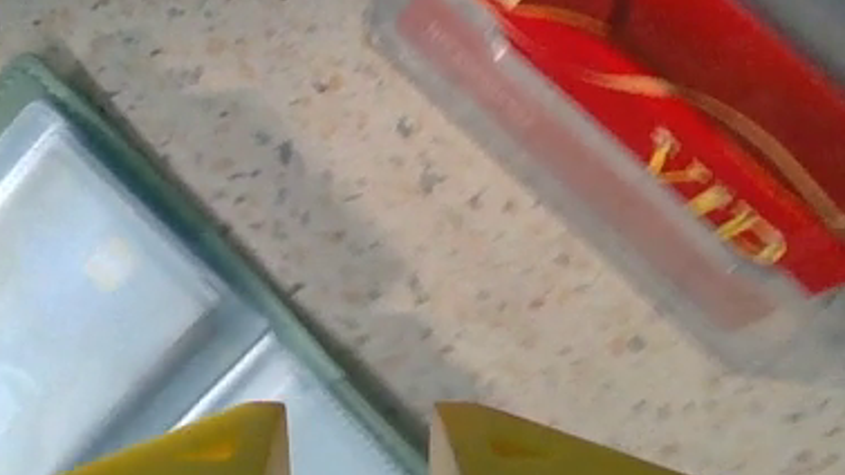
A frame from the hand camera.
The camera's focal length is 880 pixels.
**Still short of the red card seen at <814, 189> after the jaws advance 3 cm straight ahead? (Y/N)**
Y.

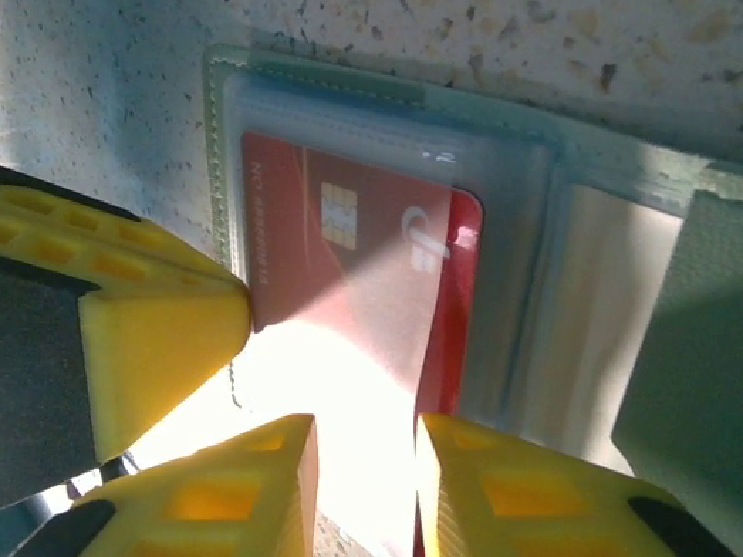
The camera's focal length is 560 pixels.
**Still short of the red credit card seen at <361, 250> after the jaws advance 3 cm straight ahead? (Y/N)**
N.

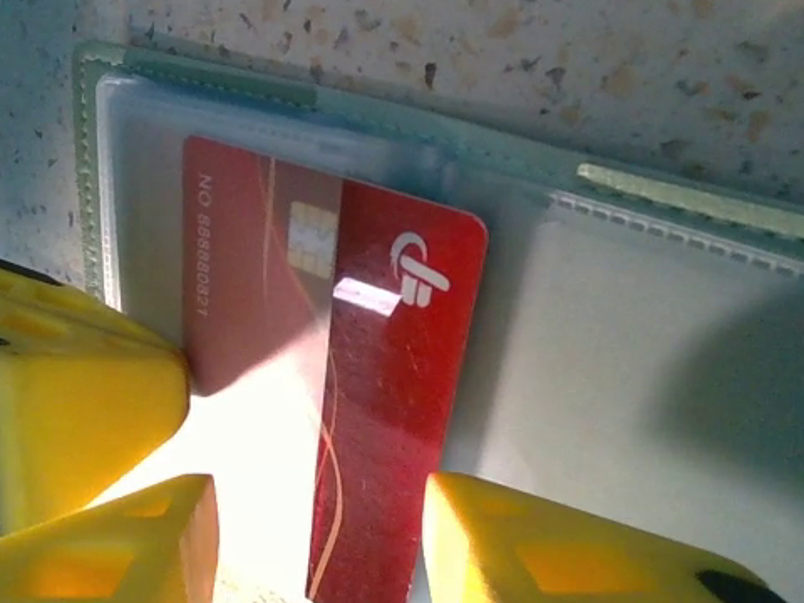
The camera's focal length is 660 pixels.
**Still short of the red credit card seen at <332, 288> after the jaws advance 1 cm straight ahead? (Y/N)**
Y.

